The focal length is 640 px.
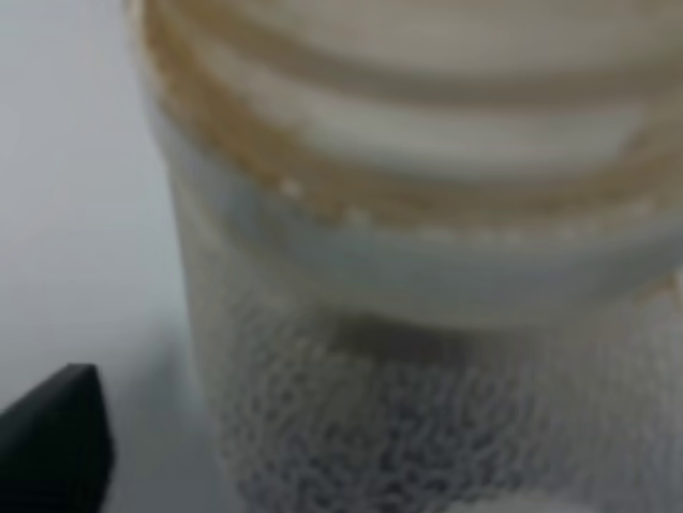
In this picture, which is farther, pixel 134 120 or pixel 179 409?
pixel 134 120

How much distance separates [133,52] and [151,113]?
3.3 centimetres

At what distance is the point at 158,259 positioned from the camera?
194 millimetres

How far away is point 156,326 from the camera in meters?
0.180

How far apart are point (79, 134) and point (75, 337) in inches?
3.19

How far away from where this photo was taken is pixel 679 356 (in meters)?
0.177

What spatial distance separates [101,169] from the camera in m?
0.215

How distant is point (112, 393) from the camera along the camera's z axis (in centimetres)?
16.8

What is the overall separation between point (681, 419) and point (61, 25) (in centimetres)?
25.6

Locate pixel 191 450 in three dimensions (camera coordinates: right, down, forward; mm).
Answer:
(-37, 48, 160)

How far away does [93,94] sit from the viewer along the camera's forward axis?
0.236 metres

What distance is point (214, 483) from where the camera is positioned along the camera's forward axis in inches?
6.12

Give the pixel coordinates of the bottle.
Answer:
(427, 321)

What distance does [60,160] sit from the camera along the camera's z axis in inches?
8.54

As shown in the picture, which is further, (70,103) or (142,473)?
(70,103)

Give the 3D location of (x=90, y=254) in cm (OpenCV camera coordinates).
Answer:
(-7.5, 0.0, 19.4)

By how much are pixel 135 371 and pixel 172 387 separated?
0.036ft
